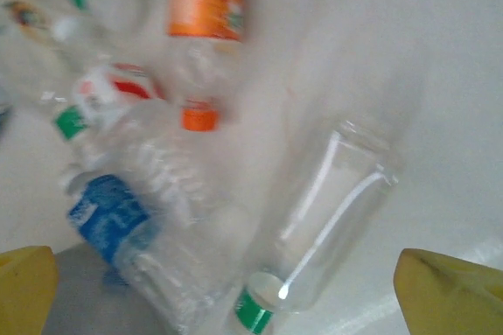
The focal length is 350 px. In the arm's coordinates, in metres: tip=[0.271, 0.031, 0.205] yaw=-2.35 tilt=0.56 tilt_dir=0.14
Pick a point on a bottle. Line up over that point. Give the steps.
Bottle: at (206, 11)
Going straight down, the gripper lands at: (336, 156)
Error right in the image ≈ -0.084 m
Error up in the image ≈ 0.104 m
Image right, in the arm's axes = (cos(yaw), sin(yaw)) = (cos(-2.35), sin(-2.35)) = (-0.703, -0.711)
Image up, in the arm's axes = (-sin(yaw), cos(yaw)) = (0.711, -0.703)
Move = error right × image right + error up × image up = -0.084 × (-0.703, -0.711) + 0.104 × (0.711, -0.703) = (0.133, -0.013) m
New position = tip + move = (0.271, 0.031) + (0.133, -0.013) = (0.404, 0.018) m
Length of the move = √(0.133² + (-0.013)²) = 0.134 m
Lined up before moving (within 0.02 m)? 0.134 ≥ 0.02, so no
